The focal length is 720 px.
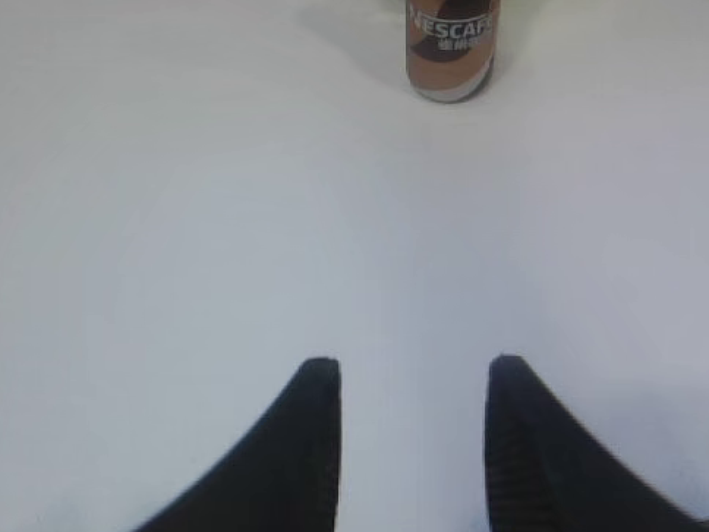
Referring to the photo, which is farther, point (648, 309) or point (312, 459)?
point (648, 309)

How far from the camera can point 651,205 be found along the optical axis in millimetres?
406

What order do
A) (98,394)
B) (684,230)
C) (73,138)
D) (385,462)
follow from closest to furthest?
1. (385,462)
2. (98,394)
3. (684,230)
4. (73,138)

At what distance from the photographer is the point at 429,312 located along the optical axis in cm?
37.7

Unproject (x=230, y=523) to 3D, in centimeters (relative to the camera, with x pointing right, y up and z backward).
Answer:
(-1.2, -2.6, -7.5)

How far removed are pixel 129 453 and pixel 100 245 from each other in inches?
4.94

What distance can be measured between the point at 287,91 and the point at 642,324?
267 millimetres

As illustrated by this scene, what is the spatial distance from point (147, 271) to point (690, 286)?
0.292m

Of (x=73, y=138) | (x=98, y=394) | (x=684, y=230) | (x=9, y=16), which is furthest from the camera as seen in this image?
(x=9, y=16)

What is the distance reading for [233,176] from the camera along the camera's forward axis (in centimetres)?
43.9

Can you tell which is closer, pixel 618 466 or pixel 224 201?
pixel 618 466

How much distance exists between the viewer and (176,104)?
47.7 centimetres

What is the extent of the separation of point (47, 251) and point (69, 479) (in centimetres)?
13.4

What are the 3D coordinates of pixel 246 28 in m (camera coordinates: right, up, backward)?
(-0.078, 0.172, -0.518)

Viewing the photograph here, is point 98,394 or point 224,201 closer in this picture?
point 98,394

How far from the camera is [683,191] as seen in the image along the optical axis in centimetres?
41.1

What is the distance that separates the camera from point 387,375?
35.9 cm

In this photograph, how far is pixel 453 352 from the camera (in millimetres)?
363

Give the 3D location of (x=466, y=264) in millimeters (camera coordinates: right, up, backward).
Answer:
(61, 1, -392)

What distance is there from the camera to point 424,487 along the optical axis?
32.9 centimetres

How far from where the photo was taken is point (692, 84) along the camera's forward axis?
18.09 inches

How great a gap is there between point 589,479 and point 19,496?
12.71 inches

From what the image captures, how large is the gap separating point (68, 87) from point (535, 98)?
1.022 feet
